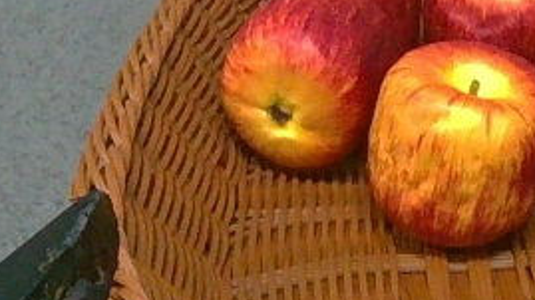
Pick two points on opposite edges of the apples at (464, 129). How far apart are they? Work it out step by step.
Real size: about 7.3 cm
Edges: (443, 247), (480, 44)
Size in pixels = sqrt((480 - 443)^2 + (247 - 44)^2) = 206 px
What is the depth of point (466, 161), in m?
0.256
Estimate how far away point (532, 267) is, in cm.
27.9
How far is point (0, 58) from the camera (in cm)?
41.2
